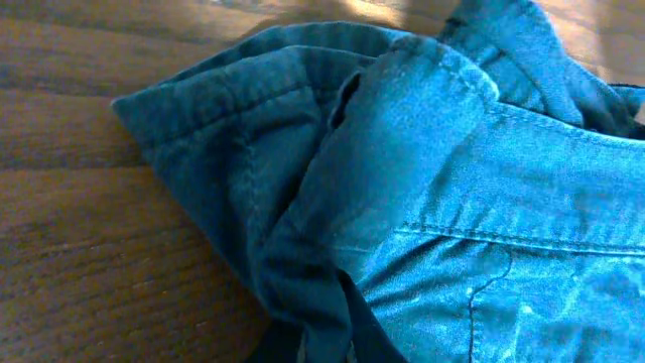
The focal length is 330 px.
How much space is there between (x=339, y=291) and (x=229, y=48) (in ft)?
0.222

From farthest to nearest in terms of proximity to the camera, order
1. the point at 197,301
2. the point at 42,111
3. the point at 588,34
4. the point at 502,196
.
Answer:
the point at 588,34, the point at 502,196, the point at 197,301, the point at 42,111

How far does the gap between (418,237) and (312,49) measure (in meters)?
0.072

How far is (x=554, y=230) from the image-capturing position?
5.98 inches

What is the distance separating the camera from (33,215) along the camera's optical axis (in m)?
0.066

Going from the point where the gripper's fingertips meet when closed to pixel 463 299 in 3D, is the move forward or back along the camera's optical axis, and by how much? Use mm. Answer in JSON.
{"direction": "forward", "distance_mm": 31}

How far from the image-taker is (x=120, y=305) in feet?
0.249

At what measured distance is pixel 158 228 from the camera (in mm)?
79

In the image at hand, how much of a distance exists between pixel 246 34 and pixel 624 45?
268 millimetres

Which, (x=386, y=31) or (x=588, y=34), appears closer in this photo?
(x=386, y=31)

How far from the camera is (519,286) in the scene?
0.468ft

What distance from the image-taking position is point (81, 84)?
0.223 feet

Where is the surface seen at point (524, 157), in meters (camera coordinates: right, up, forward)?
(0.087, 0.011, 0.142)

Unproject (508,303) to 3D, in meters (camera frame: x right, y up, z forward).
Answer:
(0.079, -0.052, 0.139)

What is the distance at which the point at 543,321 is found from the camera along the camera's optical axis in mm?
152

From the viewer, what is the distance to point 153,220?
0.256ft

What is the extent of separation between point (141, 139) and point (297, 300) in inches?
2.05

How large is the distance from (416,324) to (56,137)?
0.117m

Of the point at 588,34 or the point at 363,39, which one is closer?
the point at 363,39

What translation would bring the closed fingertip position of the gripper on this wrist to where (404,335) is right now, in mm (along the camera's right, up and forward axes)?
(29, -20, 18)

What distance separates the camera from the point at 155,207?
0.078 meters

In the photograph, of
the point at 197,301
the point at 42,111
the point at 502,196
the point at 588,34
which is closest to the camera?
the point at 42,111

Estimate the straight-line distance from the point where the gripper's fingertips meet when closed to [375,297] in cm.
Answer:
2.2

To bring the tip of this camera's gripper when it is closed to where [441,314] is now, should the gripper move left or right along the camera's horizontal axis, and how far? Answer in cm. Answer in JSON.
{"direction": "right", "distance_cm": 4.4}

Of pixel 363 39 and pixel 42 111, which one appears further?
pixel 363 39

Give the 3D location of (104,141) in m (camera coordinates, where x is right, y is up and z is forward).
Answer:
(-0.048, 0.009, 0.071)
